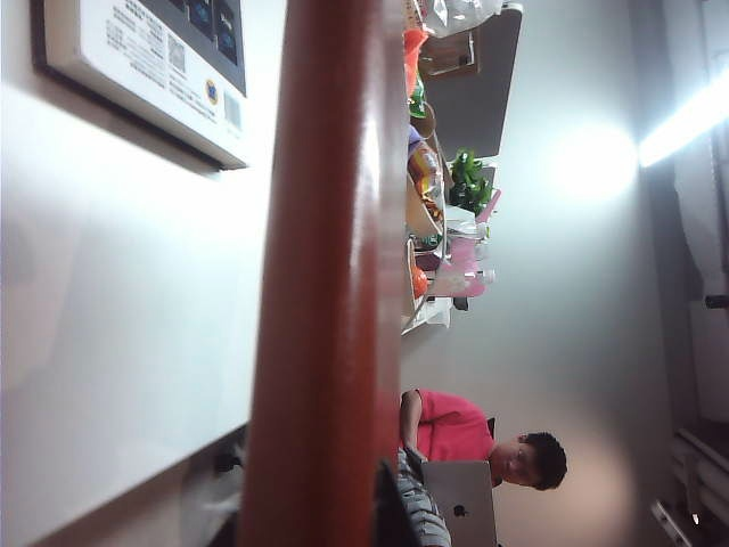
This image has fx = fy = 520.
Guess how far point [197, 75] is from the lens. Give it in mm. A rough figure will do.
Answer: 323 mm
What's the range from the camera to the red cover near [325, 286] in mm? A rough figure will do.
Answer: 76 mm
Let me know the depth of point [584, 156]. Give it in mm. A rough figure will do.
Answer: 4684 mm
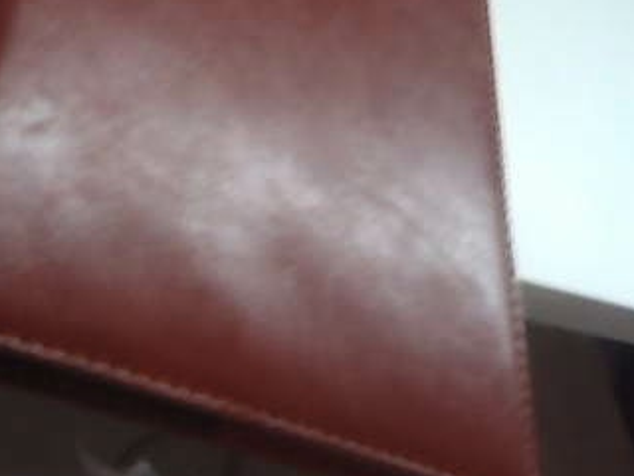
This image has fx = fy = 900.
Guess how far point [335, 114] is from the lens. Give it in mm. A rough figure will do.
Answer: 216 mm
What's the range from the camera to the red book near [236, 165] in mm? A rough figure will do.
Answer: 189 mm
Let me know the depth of point [199, 121]. Give it in mm. A rough figure will do.
Answer: 187 mm
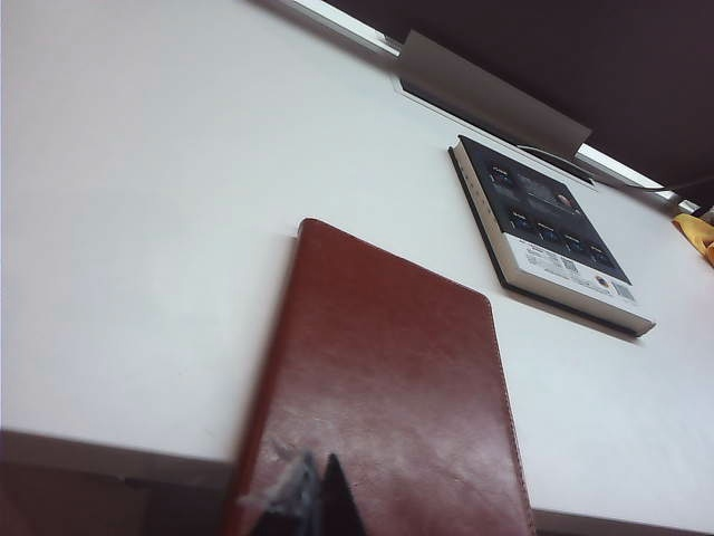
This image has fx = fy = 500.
Guess how far the red book near [385, 402] is from the lens. Give it in mm. A rough figure will do.
Answer: 256 mm
What's the range from the camera to point [348, 289] in mm? A rough figure will do.
Answer: 306 mm
Let me know the depth of point [375, 309]. Give it in mm. A rough figure will do.
Answer: 304 mm
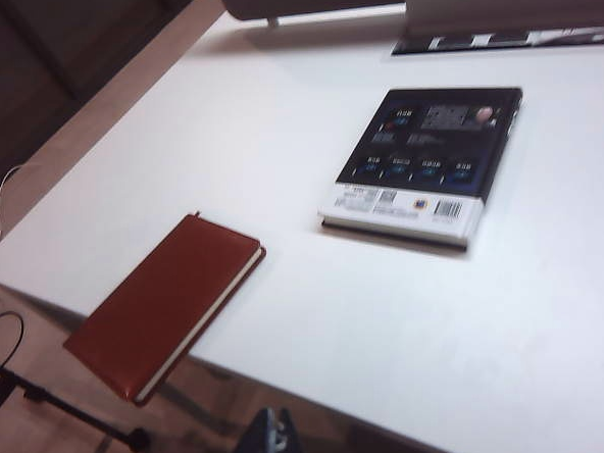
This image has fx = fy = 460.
Guess how far the black book near [425, 159] is from the lens. Give it in mm. A rough figure will do.
Answer: 544 mm
What's the range from the camera to the red book near [165, 303] in mm? A rough figure will do.
Answer: 536 mm
Let me know the depth of point [381, 209]. Give it in mm. A rough figure will do.
Answer: 515 mm
